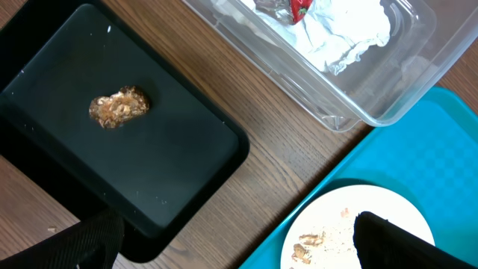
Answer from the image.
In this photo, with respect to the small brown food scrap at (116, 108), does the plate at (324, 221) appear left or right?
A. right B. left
A
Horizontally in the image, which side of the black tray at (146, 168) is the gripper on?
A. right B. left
A
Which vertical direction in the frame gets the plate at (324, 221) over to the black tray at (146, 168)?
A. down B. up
B
